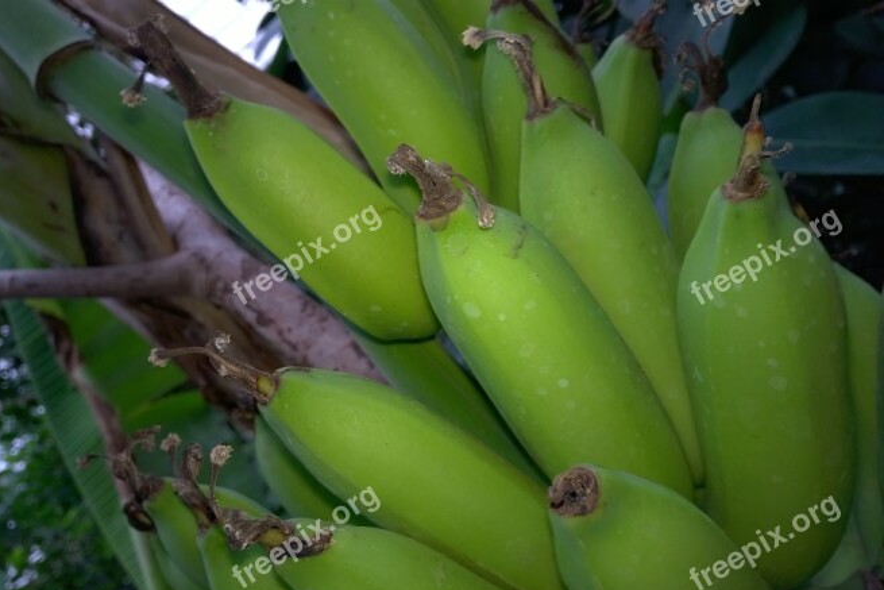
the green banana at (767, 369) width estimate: 4.2 cm
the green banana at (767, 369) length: 13.4 cm
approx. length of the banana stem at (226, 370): 3.7 cm
